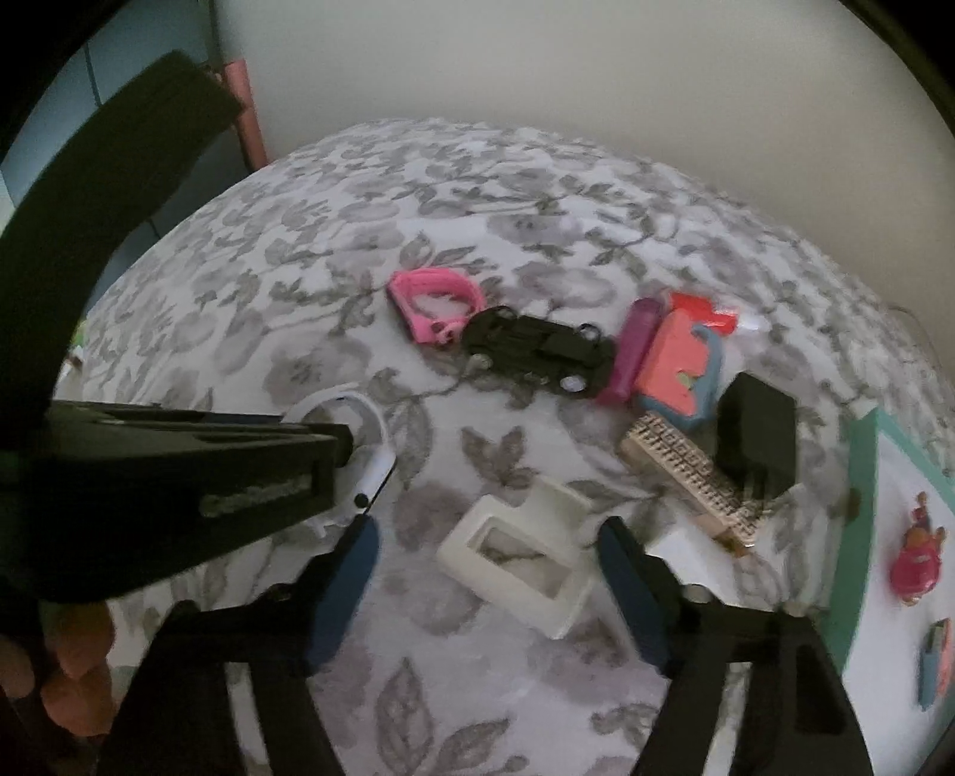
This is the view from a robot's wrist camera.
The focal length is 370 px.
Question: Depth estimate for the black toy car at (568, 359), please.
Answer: 16.3 cm

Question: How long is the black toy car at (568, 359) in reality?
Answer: 7.5 cm

